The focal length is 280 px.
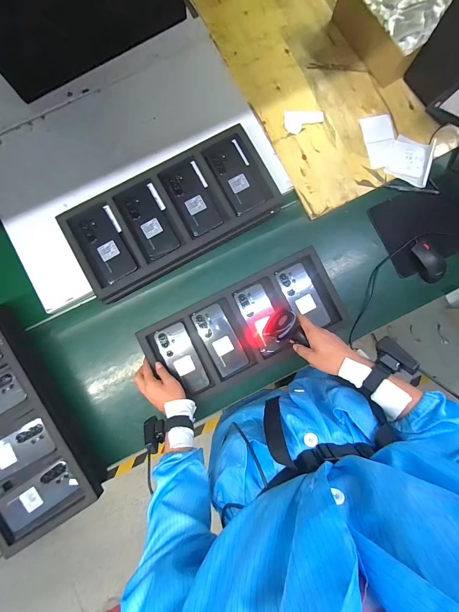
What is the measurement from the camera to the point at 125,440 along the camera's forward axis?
67.6 centimetres

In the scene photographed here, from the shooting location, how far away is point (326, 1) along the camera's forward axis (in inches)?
30.84

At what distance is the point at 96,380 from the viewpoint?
0.694m

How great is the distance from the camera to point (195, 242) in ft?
2.117

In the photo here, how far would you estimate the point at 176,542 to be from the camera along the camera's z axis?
38.2 cm

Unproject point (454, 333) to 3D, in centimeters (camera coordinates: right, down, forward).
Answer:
(73.2, 9.0, 90.1)

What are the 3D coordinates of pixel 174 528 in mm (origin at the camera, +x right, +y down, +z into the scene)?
(-79, 322, 402)

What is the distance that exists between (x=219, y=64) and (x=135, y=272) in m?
0.589

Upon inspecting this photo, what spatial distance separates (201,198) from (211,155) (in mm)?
108

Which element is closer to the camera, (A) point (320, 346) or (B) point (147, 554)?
(B) point (147, 554)

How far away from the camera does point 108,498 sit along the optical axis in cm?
151.9

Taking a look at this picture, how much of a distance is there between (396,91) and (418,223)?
378 mm

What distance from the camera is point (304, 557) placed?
22.4cm

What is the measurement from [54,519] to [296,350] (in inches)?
24.79

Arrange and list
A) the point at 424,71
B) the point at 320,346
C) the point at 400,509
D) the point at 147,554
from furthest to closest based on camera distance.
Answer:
the point at 424,71
the point at 320,346
the point at 147,554
the point at 400,509

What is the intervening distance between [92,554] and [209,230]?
182.6 cm

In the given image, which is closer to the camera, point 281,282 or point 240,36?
point 281,282

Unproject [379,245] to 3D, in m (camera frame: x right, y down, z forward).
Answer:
(0.400, -0.161, 0.737)

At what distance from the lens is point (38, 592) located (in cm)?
140.4

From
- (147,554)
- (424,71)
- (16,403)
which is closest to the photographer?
(147,554)

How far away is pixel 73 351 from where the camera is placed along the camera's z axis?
0.701 m

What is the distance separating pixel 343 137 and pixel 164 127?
0.476 m

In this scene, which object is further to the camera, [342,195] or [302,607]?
[342,195]
